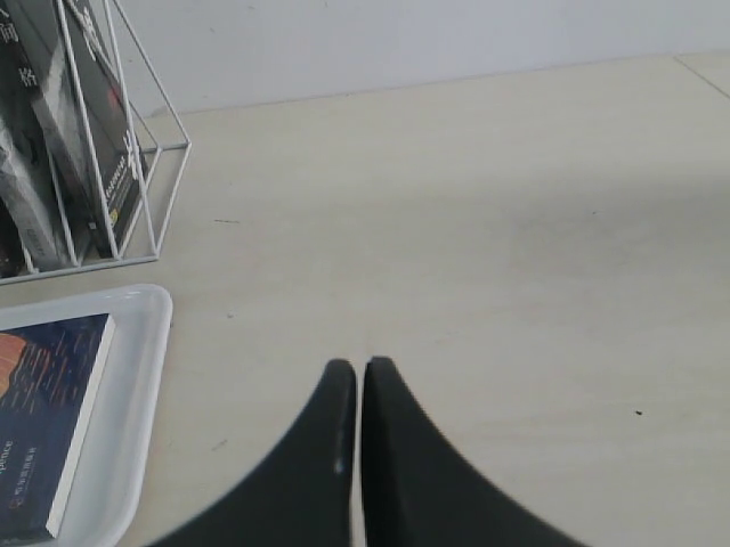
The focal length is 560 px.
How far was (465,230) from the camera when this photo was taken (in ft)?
1.389

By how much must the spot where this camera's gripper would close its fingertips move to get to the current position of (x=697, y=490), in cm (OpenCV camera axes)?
(15.1, 7.7, 13.5)

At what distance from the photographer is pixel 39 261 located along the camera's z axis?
43.8 centimetres

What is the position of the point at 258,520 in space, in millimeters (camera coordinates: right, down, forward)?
(-12, 30, 63)

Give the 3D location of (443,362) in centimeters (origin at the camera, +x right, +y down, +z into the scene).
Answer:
(4.7, 6.6, 32.8)

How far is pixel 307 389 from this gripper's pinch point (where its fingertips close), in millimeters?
213

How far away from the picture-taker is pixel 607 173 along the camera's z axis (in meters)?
0.462

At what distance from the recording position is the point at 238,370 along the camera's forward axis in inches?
13.43

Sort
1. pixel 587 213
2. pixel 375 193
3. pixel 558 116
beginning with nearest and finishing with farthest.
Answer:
pixel 587 213
pixel 375 193
pixel 558 116

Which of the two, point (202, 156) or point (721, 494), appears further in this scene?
point (202, 156)

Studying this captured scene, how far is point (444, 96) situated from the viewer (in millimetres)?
615

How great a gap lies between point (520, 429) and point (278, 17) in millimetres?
483

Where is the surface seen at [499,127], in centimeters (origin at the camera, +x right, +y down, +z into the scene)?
(13.1, -11.9, 54.6)

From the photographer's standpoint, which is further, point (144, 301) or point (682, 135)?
point (682, 135)

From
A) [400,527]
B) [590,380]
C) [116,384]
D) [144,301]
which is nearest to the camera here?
[400,527]

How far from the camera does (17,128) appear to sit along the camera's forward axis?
1.288 ft

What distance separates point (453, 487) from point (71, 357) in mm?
336

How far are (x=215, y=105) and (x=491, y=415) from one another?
49.5 cm

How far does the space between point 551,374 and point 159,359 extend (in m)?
0.231

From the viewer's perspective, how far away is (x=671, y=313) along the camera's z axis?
0.338m

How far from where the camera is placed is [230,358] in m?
0.350

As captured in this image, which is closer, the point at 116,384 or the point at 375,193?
the point at 116,384

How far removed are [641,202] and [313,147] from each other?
29.7 cm

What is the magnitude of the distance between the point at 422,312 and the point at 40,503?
0.749 ft

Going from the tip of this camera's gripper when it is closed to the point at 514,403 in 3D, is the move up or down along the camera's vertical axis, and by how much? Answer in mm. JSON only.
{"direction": "down", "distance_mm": 51}

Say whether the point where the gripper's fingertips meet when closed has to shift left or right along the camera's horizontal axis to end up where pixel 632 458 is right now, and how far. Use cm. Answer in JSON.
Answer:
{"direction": "right", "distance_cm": 12.9}

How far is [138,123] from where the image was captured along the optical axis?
2.108ft
